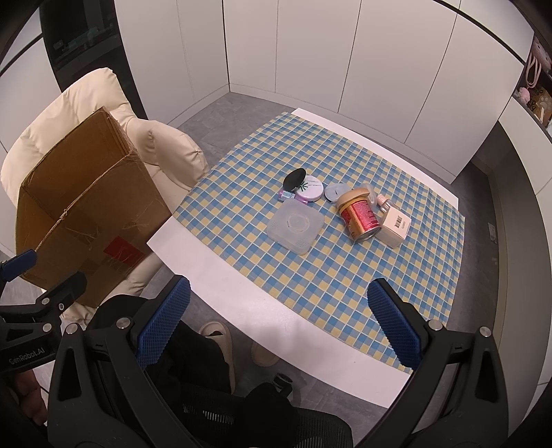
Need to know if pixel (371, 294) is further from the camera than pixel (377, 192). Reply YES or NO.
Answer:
NO
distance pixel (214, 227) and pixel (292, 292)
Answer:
Approx. 17.8 cm
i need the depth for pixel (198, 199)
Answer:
Approx. 40.9 cm
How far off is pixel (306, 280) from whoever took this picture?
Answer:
Approx. 33.1 cm
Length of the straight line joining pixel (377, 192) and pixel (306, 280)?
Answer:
Approx. 25.9 cm
